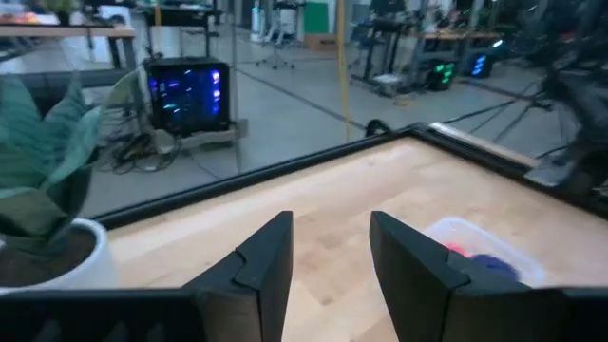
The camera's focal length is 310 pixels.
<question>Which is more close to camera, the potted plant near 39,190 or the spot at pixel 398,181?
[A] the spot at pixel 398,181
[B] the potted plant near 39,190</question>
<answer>[B] the potted plant near 39,190</answer>
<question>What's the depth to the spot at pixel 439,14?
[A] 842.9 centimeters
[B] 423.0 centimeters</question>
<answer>[B] 423.0 centimeters</answer>
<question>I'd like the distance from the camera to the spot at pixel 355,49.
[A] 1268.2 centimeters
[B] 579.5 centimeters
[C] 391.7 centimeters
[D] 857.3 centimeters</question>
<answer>[B] 579.5 centimeters</answer>
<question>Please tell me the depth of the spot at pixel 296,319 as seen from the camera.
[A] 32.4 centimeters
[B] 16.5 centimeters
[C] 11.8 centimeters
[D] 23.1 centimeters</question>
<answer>[A] 32.4 centimeters</answer>
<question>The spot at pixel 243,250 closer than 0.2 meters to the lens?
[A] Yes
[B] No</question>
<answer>[A] Yes</answer>
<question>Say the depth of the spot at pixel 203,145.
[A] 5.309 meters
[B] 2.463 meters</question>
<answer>[B] 2.463 meters</answer>
